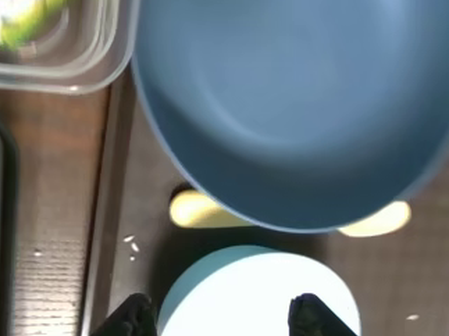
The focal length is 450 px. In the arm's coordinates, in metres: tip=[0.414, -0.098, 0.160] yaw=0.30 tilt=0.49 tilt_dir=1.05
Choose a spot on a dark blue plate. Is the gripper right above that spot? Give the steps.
Dark blue plate: pixel (313, 45)
Going straight down, the gripper lands at: (107, 182)
Error right in the image ≈ 0.123 m
Error up in the image ≈ 0.079 m
Image right, in the arm's axes = (cos(yaw), sin(yaw)) = (cos(0.30), sin(0.30)) = (0.955, 0.296)
Image up, in the arm's axes = (-sin(yaw), cos(yaw)) = (-0.296, 0.955)
Move = error right × image right + error up × image up = 0.123 × (0.955, 0.296) + 0.079 × (-0.296, 0.955) = (0.094, 0.112) m
Goal = tip + move = (0.414, -0.098) + (0.094, 0.112) = (0.508, 0.014) m
Length of the move = √(0.094² + 0.112²) = 0.146 m
Lined up (within 0.02 m)? 0.146 ≥ 0.02, so no
